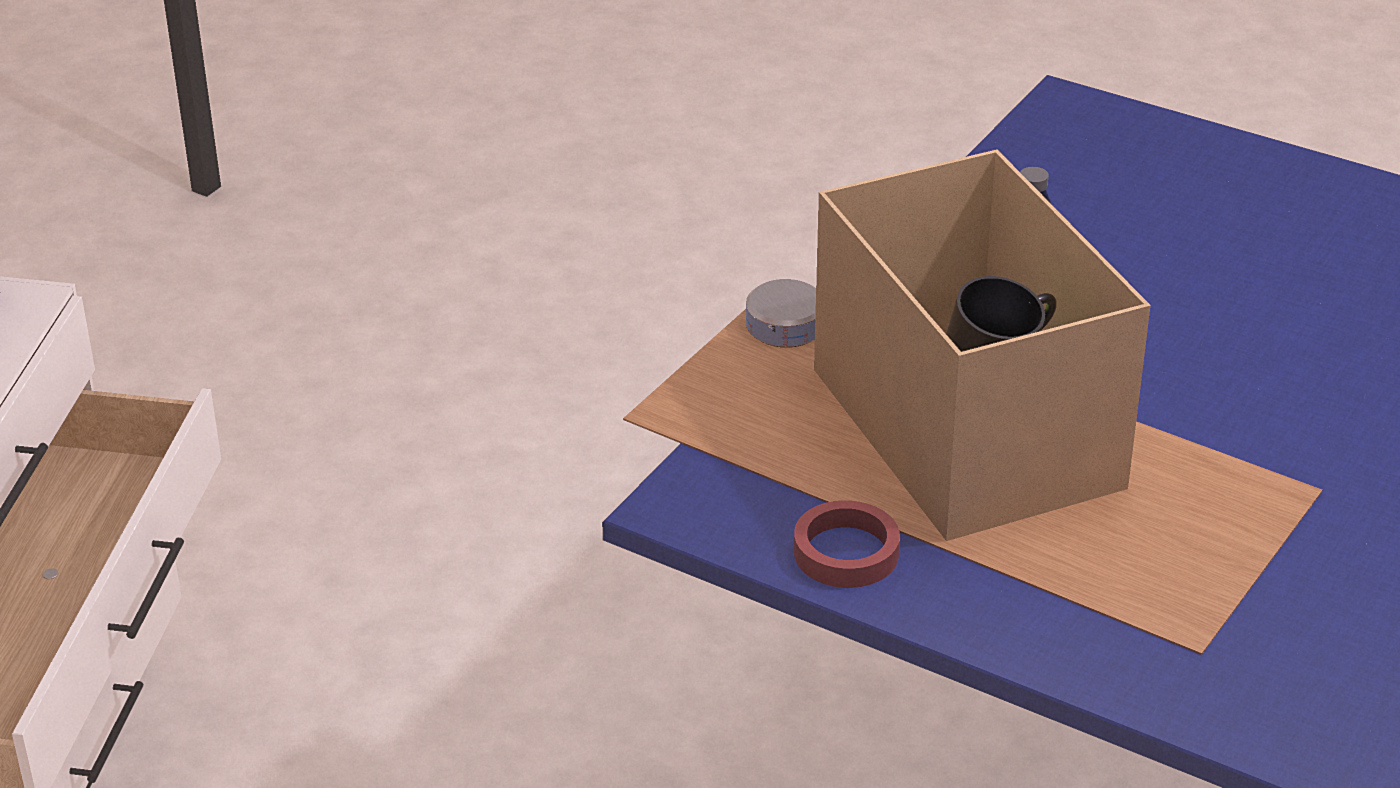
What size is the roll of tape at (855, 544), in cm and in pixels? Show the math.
True size ≈ 9.9 cm
Opposite edges: (794, 544), (899, 544)
Size in the image = 899 - 794 = 105 px
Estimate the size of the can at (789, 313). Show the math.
True size ≈ 7.3 cm
Opposite edges: (746, 313), (815, 313)
Size in the image = 815 - 746 = 69 px
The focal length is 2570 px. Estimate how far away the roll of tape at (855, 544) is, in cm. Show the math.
Distance = focal length * true size / size in the image = 2570 * 9.9 / 105 = 242.3 cm
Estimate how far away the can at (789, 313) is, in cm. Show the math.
Distance = focal length * true size / size in the image = 2570 * 7.3 / 69 = 271.9 cm
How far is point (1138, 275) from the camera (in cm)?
281.8
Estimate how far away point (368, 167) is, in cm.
452.4
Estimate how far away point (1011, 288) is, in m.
2.45
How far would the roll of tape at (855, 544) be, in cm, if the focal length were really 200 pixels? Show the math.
Distance = focal length * true size / size in the image = 200 * 9.9 / 105 = 18.9 cm
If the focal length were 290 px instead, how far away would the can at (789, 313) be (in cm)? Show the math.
Distance = focal length * true size / size in the image = 290 * 7.3 / 69 = 30.7 cm
